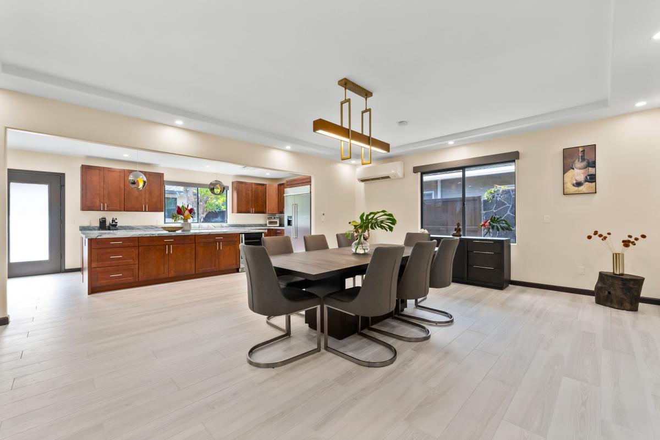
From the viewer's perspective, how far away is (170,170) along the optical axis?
22.6 ft

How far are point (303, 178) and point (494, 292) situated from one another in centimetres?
464

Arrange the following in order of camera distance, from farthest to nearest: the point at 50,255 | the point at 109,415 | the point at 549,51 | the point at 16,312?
the point at 50,255
the point at 16,312
the point at 549,51
the point at 109,415

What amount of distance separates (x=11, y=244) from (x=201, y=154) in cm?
439

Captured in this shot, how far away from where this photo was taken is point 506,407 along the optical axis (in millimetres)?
1666

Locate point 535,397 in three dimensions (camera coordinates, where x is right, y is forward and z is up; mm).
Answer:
(1280, 1755, -1104)

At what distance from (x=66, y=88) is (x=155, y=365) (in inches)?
117

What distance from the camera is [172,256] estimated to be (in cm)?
493

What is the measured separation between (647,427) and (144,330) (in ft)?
12.4

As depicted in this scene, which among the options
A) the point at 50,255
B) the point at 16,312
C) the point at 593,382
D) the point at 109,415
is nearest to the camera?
the point at 109,415

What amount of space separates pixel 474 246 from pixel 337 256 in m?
2.83

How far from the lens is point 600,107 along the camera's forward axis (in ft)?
11.7

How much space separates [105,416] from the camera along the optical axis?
1598 millimetres

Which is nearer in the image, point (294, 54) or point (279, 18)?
point (279, 18)

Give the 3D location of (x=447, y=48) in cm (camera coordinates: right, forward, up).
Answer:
(102, 245, 149)

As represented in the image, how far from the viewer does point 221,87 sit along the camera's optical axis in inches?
125

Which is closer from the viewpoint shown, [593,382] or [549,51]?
[593,382]

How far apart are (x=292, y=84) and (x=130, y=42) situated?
1455 mm

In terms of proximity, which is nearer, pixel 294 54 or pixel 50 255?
pixel 294 54

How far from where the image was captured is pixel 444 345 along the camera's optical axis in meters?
2.48

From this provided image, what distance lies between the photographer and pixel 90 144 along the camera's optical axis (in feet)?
16.4

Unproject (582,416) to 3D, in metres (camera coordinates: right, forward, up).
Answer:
(1.42, 1.59, -1.11)

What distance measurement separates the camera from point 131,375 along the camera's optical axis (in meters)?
2.02
